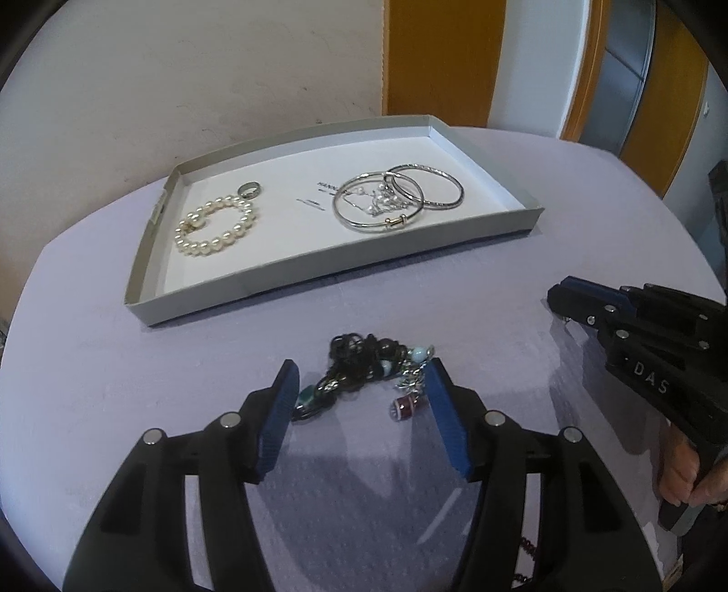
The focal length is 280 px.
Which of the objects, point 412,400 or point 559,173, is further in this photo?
point 559,173

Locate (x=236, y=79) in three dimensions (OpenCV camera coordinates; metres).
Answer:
(-0.147, -0.255, 0.224)

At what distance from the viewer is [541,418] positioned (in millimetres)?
118

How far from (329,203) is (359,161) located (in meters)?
0.076

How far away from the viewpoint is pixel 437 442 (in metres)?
0.117

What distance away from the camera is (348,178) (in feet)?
0.769

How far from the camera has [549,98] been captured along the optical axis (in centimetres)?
30.3

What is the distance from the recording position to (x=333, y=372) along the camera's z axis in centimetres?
12.4

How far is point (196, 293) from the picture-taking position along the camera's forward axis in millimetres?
139

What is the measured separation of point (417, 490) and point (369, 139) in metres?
0.320

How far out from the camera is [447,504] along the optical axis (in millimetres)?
98

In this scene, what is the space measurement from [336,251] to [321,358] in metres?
0.058

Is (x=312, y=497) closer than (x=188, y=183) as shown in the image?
Yes

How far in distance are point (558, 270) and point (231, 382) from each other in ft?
0.770

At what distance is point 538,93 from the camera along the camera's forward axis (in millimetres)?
297

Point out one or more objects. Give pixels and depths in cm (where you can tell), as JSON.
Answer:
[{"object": "dark ring", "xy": [249, 189]}, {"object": "shallow grey tray", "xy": [253, 288], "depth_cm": 15.3}, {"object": "pearl bracelet", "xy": [216, 226]}]

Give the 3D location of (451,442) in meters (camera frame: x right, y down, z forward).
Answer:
(0.028, 0.046, 0.078)

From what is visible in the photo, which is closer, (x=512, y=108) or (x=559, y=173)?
(x=559, y=173)
